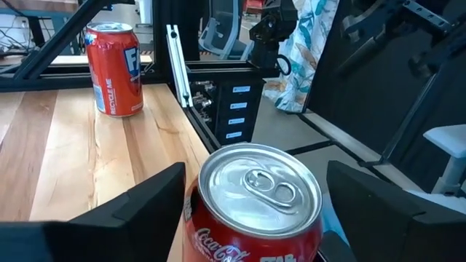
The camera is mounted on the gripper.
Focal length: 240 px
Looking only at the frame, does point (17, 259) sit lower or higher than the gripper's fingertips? lower
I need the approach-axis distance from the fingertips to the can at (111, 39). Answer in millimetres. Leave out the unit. 219
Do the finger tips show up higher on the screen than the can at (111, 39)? no
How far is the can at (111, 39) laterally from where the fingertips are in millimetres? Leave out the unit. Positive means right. -166
